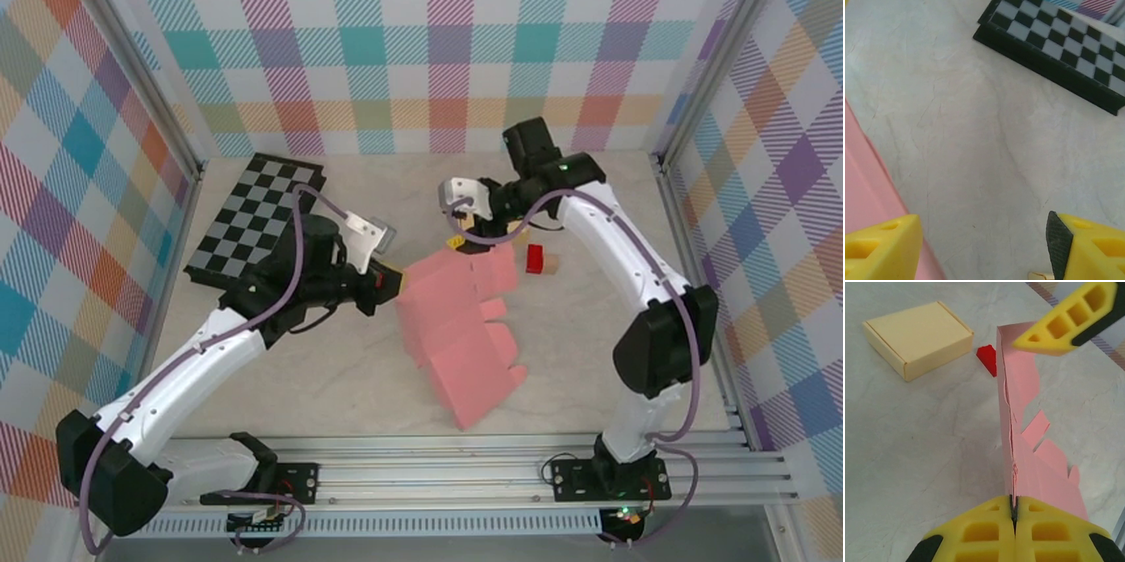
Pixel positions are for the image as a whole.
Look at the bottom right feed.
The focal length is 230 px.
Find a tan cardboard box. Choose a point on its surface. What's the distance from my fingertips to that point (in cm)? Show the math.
Where the fingertips would meet: at (1015, 509), depth ≈ 9.3 cm
Tan cardboard box: at (917, 337), depth ≈ 38.3 cm
Forward = object depth − fingertip depth = 38.3 − 9.3 = 29.0 cm
Right of the fingertips ≈ -16.2 cm
Down from the fingertips ≈ -17.8 cm
Straight-line distance = √(forward² + right² + down²) = √(29.0² + (-16.2)² + (-17.8)²) = 37.7 cm
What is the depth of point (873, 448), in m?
0.316
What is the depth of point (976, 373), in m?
0.444
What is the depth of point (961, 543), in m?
0.059
